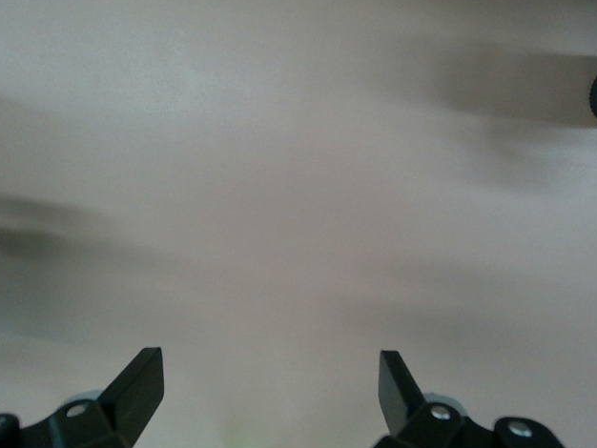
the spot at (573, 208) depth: 0.55 metres.
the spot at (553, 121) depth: 0.53 metres.
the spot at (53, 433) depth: 0.10 metres.
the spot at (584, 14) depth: 0.50 metres.
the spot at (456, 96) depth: 0.53 metres.
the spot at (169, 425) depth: 0.67 metres.
